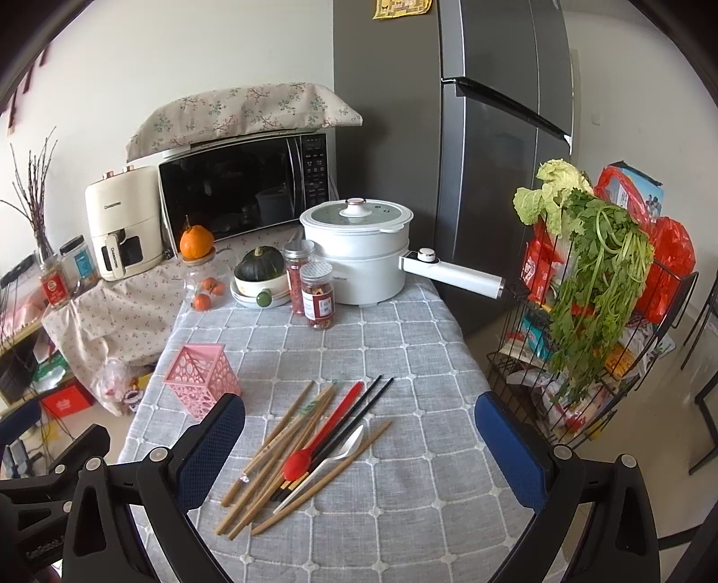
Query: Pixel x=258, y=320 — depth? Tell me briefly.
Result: The z-distance from the camera to pixel x=258, y=320 is 54.5 cm.
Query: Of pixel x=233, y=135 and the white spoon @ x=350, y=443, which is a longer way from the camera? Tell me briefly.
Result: Comparing pixel x=233, y=135 with the white spoon @ x=350, y=443, the object at greater depth is pixel x=233, y=135.
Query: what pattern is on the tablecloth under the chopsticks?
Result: It has a grid of white lines on grey fabric.
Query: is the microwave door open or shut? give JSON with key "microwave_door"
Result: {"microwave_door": "shut"}
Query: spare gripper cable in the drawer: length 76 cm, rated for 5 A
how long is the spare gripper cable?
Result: 76 cm
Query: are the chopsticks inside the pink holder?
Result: no, they're on the table
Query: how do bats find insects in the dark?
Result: Most insect-eating bats use echolocation, listening for echoes of their own calls.
